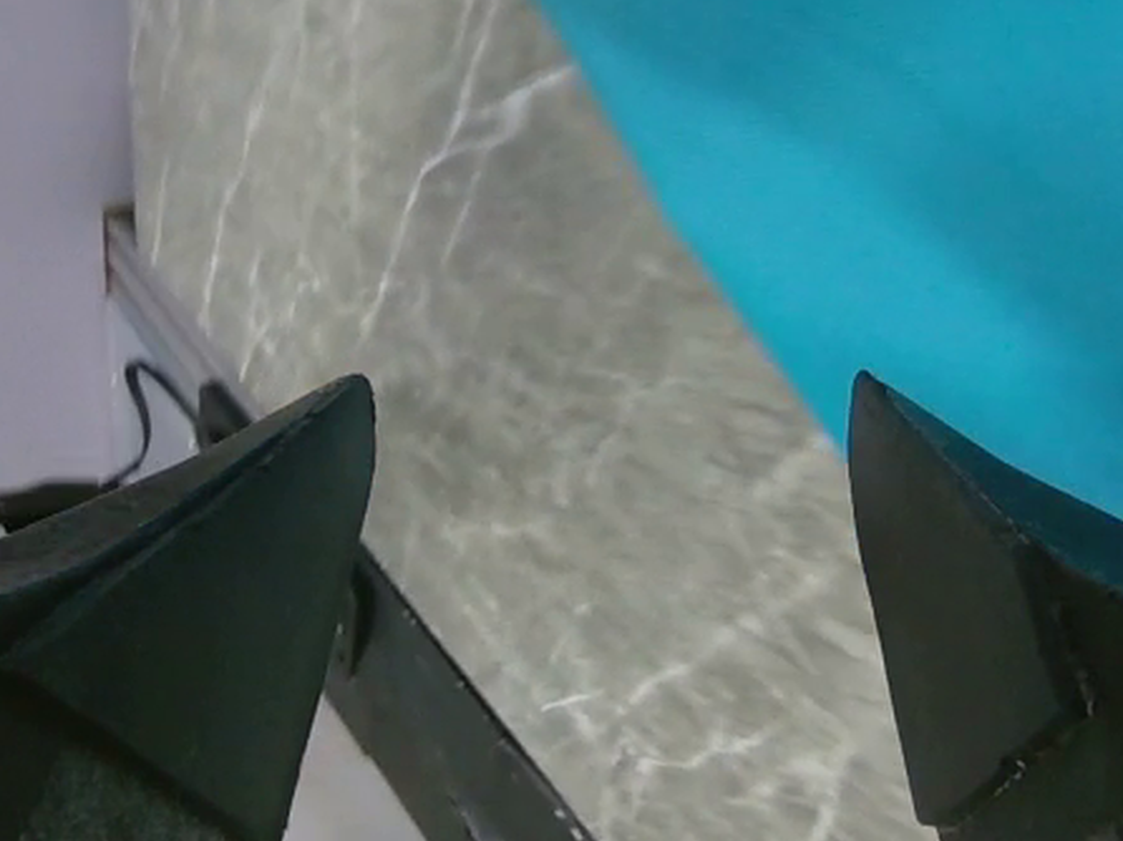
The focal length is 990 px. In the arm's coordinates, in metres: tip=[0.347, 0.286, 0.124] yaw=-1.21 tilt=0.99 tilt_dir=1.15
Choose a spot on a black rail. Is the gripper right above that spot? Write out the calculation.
Black rail: pixel (421, 736)
Spot straight below the gripper: (941, 293)
Gap right in the picture ≈ -0.274 m
Gap up in the picture ≈ -0.280 m
Picture right, in the arm's axes = (cos(yaw), sin(yaw)) = (cos(-1.21), sin(-1.21)) = (0.353, -0.936)
Picture up, in the arm's axes = (-sin(yaw), cos(yaw)) = (0.936, 0.353)
Move = gap right · picture right + gap up · picture up = -0.274 · (0.353, -0.936) + (-0.280) · (0.936, 0.353) = (-0.359, 0.158) m
Goal = tip + move = (0.347, 0.286) + (-0.359, 0.158) = (-0.012, 0.444) m
Length of the move = √((-0.359)² + 0.158²) = 0.392 m
Lined up (within 0.02 m)? 0.392 ≥ 0.02, so no
